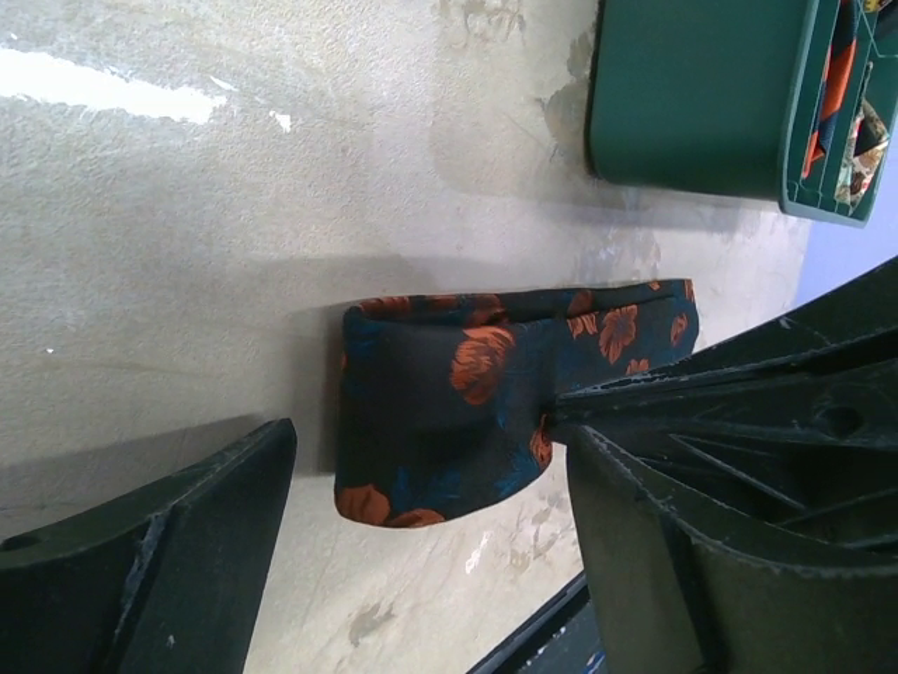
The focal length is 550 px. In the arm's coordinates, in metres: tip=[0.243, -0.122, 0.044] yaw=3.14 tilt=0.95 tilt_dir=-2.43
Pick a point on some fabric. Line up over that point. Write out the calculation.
Fabric: at (453, 379)
Where the gripper would land: (427, 431)
Error right in the picture ≈ 0.007 m
Error up in the picture ≈ 0.013 m
Picture right, in the arm's axes = (cos(yaw), sin(yaw)) = (cos(3.14), sin(3.14)) = (-1.000, 0.002)
Picture up, in the arm's axes = (-sin(yaw), cos(yaw)) = (-0.002, -1.000)
Move = error right × picture right + error up × picture up = 0.007 × (-1.000, 0.002) + 0.013 × (-0.002, -1.000) = (-0.007, -0.013) m
New position = tip + move = (0.243, -0.122) + (-0.007, -0.013) = (0.236, -0.135) m
Distance to move = √((-0.007)² + (-0.013)²) = 0.015 m
Lined up already (within 0.02 m)? 0.015 < 0.02, so yes
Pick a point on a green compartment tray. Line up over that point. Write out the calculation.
Green compartment tray: at (706, 94)
Where the gripper would land: (427, 431)
Error right in the picture ≈ 0.128 m
Error up in the picture ≈ 0.097 m
Picture right, in the arm's axes = (cos(yaw), sin(yaw)) = (cos(3.14), sin(3.14)) = (-1.000, 0.002)
Picture up, in the arm's axes = (-sin(yaw), cos(yaw)) = (-0.002, -1.000)
Move = error right × picture right + error up × picture up = 0.128 × (-1.000, 0.002) + 0.097 × (-0.002, -1.000) = (-0.128, -0.097) m
New position = tip + move = (0.243, -0.122) + (-0.128, -0.097) = (0.115, -0.219) m
Distance to move = √((-0.128)² + (-0.097)²) = 0.161 m
Lined up already (within 0.02 m)? 0.161 ≥ 0.02, so no
